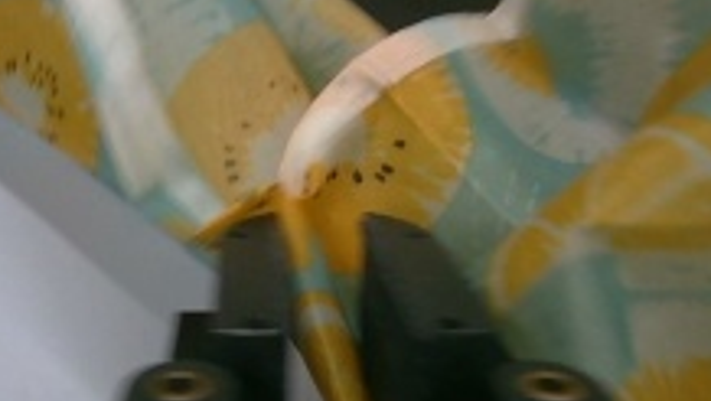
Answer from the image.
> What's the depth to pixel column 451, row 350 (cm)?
around 7 cm
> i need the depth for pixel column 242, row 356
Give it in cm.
around 7 cm
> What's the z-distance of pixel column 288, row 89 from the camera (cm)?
around 12 cm
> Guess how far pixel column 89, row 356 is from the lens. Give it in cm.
around 14 cm
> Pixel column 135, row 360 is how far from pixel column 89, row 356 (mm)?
around 10 mm
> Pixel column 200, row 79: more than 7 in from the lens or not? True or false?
false
